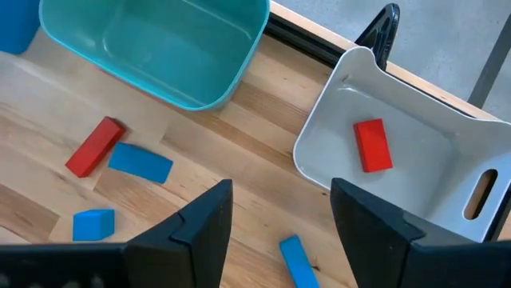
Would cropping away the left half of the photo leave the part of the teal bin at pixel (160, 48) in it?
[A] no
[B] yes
[A] no
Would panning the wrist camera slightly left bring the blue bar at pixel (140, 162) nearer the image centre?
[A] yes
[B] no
[A] yes
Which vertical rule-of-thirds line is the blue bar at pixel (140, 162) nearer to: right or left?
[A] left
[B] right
[A] left
